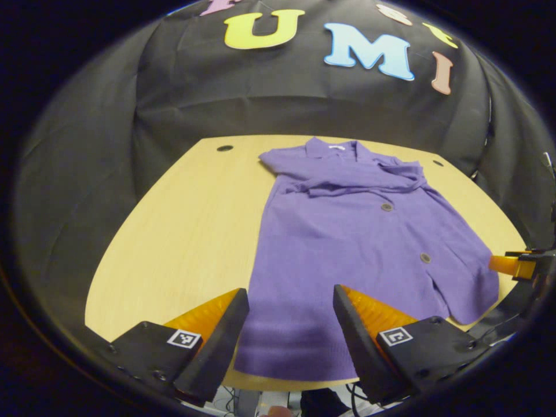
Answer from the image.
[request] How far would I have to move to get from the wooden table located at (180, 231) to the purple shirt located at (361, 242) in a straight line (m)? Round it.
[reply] 0.31 m.
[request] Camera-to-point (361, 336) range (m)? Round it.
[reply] 0.07 m.
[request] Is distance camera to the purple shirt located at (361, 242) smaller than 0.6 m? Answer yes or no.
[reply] Yes.
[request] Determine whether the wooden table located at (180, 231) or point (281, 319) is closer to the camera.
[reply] Point (281, 319).
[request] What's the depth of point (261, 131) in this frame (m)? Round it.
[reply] 0.72 m.
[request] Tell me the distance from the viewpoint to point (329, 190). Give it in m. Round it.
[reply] 0.36 m.
